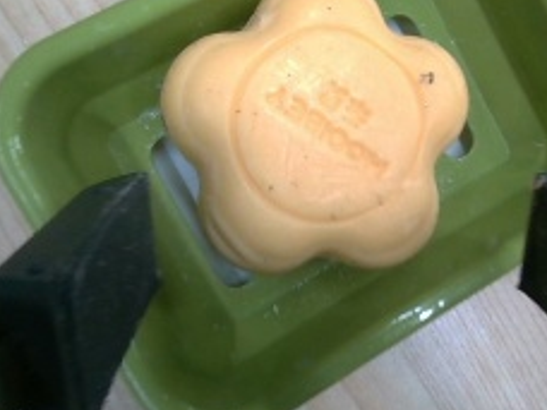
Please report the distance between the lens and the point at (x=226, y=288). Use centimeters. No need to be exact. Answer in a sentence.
In camera coordinates, the point at (x=226, y=288) has a depth of 13 cm.
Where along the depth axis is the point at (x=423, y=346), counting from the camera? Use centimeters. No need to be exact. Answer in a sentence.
From the viewpoint of this photo, the point at (x=423, y=346) is 15 cm away.
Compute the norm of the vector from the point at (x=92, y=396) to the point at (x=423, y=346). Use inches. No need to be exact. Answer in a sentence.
The vector from the point at (x=92, y=396) to the point at (x=423, y=346) has a length of 4 in.
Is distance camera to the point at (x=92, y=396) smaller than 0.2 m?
Yes
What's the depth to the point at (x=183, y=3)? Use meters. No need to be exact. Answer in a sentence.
The estimated depth of the point at (x=183, y=3) from the camera is 0.11 m.
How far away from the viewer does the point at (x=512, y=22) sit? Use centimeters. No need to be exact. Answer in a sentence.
The distance from the camera to the point at (x=512, y=22) is 12 cm.
